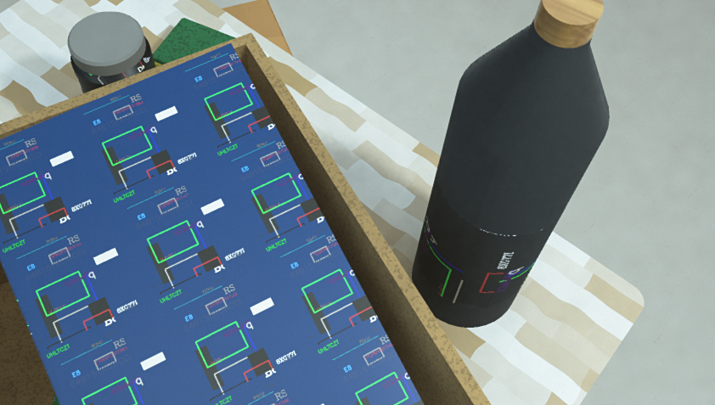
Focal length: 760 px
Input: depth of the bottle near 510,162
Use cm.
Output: 41.4 cm.
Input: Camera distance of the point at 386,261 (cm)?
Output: 44.8 cm.
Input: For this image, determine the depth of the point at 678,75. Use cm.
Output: 189.7 cm.
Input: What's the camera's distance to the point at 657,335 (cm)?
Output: 153.3 cm.
